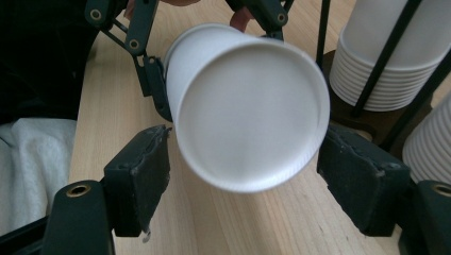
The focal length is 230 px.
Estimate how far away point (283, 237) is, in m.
0.17
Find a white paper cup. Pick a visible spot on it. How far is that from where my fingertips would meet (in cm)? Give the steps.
Where the fingertips would meet: pixel (243, 140), depth ~ 11.2 cm
White paper cup: pixel (248, 96), depth ~ 8.2 cm
Forward = object depth - fingertip depth = 8.2 - 11.2 = -3.0 cm
Right of the fingertips ~ -0.1 cm
Down from the fingertips ~ -1.8 cm
Distance = sqrt(forward**2 + right**2 + down**2) = sqrt((-3.0)**2 + (-0.1)**2 + (-1.8)**2) = 3.5 cm
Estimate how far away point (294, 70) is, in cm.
8.0
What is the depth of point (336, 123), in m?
0.22
